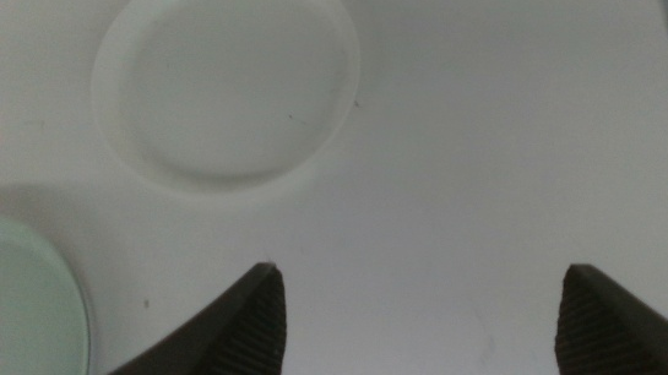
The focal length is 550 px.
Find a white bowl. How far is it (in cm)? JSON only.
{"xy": [227, 71], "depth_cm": 40.7}
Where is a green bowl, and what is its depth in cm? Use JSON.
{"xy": [37, 302], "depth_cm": 36.3}
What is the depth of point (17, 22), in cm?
43.7
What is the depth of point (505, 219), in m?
0.358
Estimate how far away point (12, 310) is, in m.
0.363
